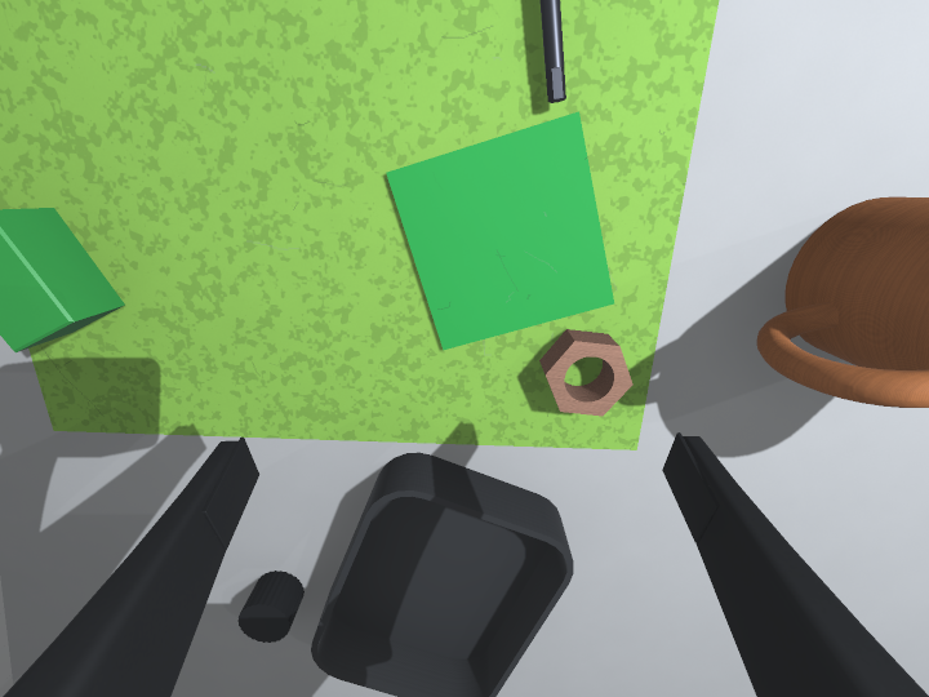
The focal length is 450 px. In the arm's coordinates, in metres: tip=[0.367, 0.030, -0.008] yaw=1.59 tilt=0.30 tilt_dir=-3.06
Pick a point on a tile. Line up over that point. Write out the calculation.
Tile: at (506, 232)
Going straight down, the gripper lands at: (464, 344)
Error right in the picture ≈ 0.017 m
Error up in the picture ≈ 0.049 m
Picture right, in the arm's axes = (cos(yaw), sin(yaw)) = (cos(1.59), sin(1.59)) = (-0.019, 1.000)
Picture up, in the arm's axes = (-sin(yaw), cos(yaw)) = (-1.000, -0.019)
Move = error right × picture right + error up × picture up = 0.017 × (-0.019, 1.000) + 0.049 × (-1.000, -0.019) = (-0.049, 0.016) m
Goal = tip + move = (0.367, 0.030) + (-0.049, 0.016) = (0.318, 0.046) m
Length of the move = √((-0.049)² + 0.016²) = 0.052 m
Lined up to begin with (within 0.02 m)? 0.052 ≥ 0.02, so no
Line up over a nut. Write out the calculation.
Nut: at (599, 387)
Going straight down, the gripper lands at: (464, 344)
Error right in the picture ≈ 0.059 m
Error up in the picture ≈ -0.017 m
Picture right, in the arm's axes = (cos(yaw), sin(yaw)) = (cos(1.59), sin(1.59)) = (-0.019, 1.000)
Picture up, in the arm's axes = (-sin(yaw), cos(yaw)) = (-1.000, -0.019)
Move = error right × picture right + error up × picture up = 0.059 × (-0.019, 1.000) + (-0.017) × (-1.000, -0.019) = (0.016, 0.059) m
Goal = tip + move = (0.367, 0.030) + (0.016, 0.059) = (0.383, 0.089) m
Length of the move = √(0.016² + 0.059²) = 0.061 m
Lined up to begin with (within 0.02 m)? 0.061 ≥ 0.02, so no
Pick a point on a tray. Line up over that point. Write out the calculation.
Tray: at (441, 582)
Going straight down, the gripper lands at: (464, 344)
Error right in the picture ≈ -0.013 m
Error up in the picture ≈ -0.135 m
Picture right, in the arm's axes = (cos(yaw), sin(yaw)) = (cos(1.59), sin(1.59)) = (-0.019, 1.000)
Picture up, in the arm's axes = (-sin(yaw), cos(yaw)) = (-1.000, -0.019)
Move = error right × picture right + error up × picture up = -0.013 × (-0.019, 1.000) + (-0.135) × (-1.000, -0.019) = (0.135, -0.010) m
Goal = tip + move = (0.367, 0.030) + (0.135, -0.010) = (0.502, 0.020) m
Length of the move = √(0.135² + (-0.010)²) = 0.135 m
Lined up to begin with (within 0.02 m)? 0.135 ≥ 0.02, so no
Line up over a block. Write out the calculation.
Block: at (47, 279)
Going straight down, the gripper lands at: (464, 344)
Error right in the picture ≈ -0.154 m
Error up in the picture ≈ 0.034 m
Picture right, in the arm's axes = (cos(yaw), sin(yaw)) = (cos(1.59), sin(1.59)) = (-0.019, 1.000)
Picture up, in the arm's axes = (-sin(yaw), cos(yaw)) = (-1.000, -0.019)
Move = error right × picture right + error up × picture up = -0.154 × (-0.019, 1.000) + 0.034 × (-1.000, -0.019) = (-0.031, -0.155) m
Goal = tip + move = (0.367, 0.030) + (-0.031, -0.155) = (0.336, -0.125) m
Length of the move = √((-0.031)² + (-0.155)²) = 0.158 m
Lined up to begin with (within 0.02 m)? 0.158 ≥ 0.02, so no
